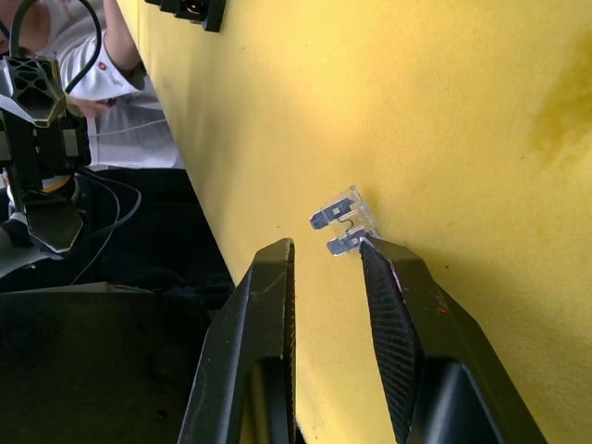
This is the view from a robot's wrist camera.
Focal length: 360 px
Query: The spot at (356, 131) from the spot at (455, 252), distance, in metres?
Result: Roughly 0.047 metres.
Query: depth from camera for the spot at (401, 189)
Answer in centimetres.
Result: Roughly 10.0 centimetres.
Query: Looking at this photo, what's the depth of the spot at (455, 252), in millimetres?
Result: Roughly 88 millimetres.
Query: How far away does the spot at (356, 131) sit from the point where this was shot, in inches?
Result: Roughly 4.4 inches.
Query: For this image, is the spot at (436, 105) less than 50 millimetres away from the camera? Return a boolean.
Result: False
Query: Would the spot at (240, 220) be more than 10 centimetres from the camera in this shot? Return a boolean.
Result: True
